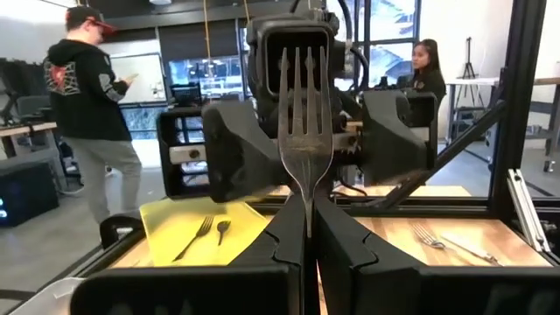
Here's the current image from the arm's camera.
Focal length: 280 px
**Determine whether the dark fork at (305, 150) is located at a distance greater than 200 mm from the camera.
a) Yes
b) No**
b

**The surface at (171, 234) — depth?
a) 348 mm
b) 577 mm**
b

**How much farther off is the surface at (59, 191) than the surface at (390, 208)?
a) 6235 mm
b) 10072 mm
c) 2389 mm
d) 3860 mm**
c

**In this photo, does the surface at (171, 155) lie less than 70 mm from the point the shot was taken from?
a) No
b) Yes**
a

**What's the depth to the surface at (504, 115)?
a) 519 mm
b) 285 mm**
a

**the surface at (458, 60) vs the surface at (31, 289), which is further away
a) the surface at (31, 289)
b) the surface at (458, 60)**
b

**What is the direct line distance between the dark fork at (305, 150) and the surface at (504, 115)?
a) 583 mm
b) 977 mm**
a

